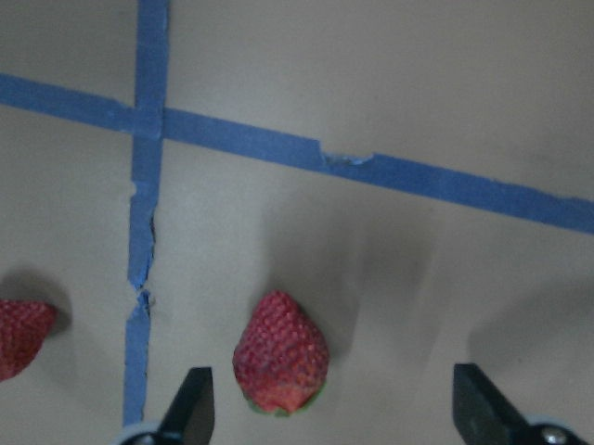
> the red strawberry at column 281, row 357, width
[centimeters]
3.0
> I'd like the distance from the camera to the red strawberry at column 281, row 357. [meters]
0.132
